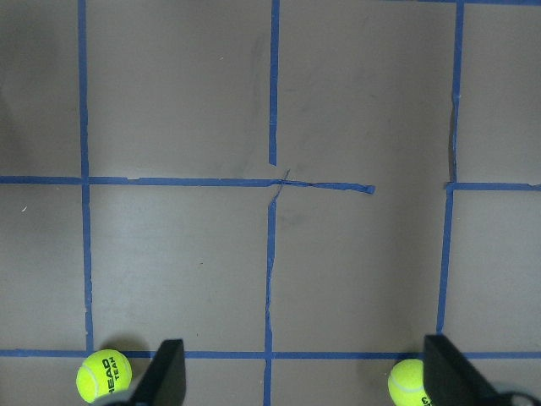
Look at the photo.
depth of point <471, 175> = 20.4 inches
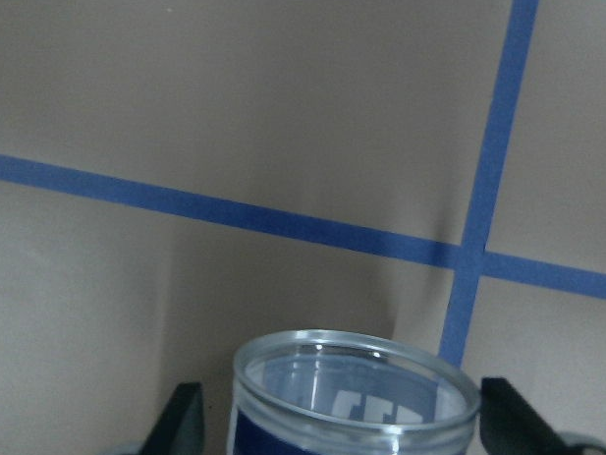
depth of point <136, 82> = 7.0 inches
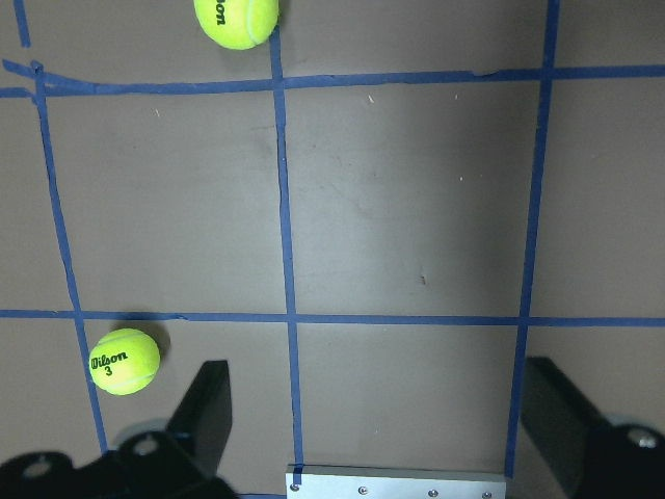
depth of point <370, 85> = 17.1 inches
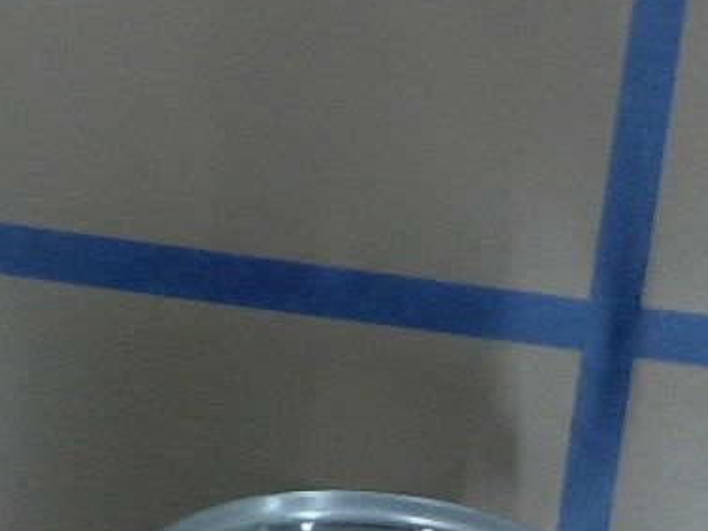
depth of point <184, 210> = 6.6 inches
